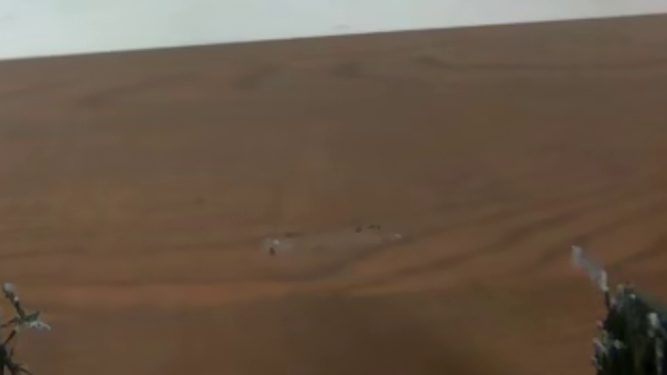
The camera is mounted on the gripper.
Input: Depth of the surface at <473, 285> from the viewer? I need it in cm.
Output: Depth: 34cm.
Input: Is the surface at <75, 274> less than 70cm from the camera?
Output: yes
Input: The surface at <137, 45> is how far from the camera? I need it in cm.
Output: About 59cm from the camera.
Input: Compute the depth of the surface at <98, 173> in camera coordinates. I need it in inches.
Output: I'd estimate 17in.
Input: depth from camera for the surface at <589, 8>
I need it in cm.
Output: Somewhere near 63cm.
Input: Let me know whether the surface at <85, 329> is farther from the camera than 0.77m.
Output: no
